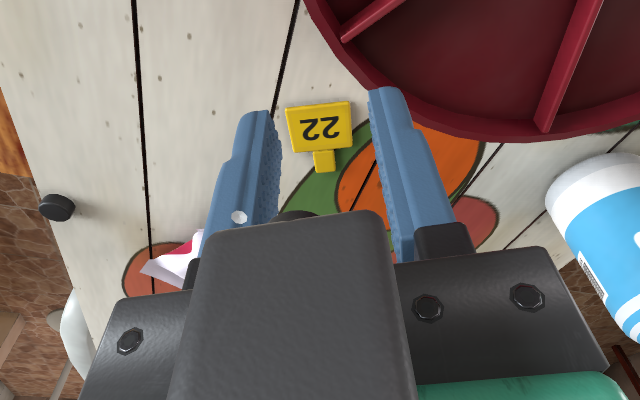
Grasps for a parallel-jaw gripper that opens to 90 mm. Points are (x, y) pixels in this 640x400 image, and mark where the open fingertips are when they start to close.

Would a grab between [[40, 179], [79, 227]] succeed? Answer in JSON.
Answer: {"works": true}

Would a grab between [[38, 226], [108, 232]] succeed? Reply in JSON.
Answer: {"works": false, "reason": "misses"}

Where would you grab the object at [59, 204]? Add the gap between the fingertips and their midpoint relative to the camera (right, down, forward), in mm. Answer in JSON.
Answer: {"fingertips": [[27, 191], [87, 217]], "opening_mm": 46, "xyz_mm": [-217, 4, 304]}

